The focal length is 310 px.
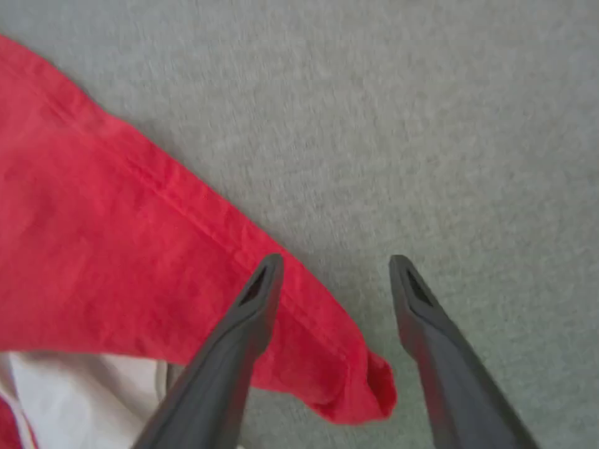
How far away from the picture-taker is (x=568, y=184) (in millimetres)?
121

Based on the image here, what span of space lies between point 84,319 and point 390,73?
17.5cm

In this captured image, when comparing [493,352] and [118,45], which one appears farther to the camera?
[118,45]

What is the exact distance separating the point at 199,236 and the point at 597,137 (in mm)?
187

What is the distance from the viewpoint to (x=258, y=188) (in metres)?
0.15

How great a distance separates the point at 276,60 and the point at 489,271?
0.474 ft

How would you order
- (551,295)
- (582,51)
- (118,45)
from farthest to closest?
(118,45) → (582,51) → (551,295)

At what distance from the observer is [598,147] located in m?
0.12

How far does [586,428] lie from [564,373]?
0.075ft

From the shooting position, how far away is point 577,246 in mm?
115

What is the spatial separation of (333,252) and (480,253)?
6.3 centimetres

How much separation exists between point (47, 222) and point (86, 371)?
0.07 metres

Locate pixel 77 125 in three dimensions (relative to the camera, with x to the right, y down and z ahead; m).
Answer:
(-0.113, -0.051, 0.167)

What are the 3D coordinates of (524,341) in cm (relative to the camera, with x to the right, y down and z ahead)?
(9.2, 4.8, 11.6)

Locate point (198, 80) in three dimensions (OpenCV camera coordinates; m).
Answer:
(-0.053, -0.075, 0.166)

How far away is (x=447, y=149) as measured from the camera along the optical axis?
0.13 m

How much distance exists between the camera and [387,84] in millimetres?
146

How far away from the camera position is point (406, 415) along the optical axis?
0.12 m

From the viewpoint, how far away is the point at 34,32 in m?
0.21

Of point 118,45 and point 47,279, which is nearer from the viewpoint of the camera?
point 47,279

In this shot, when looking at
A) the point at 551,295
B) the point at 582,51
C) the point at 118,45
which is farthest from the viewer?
the point at 118,45

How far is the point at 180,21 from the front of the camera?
180mm

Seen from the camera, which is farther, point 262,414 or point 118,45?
point 118,45
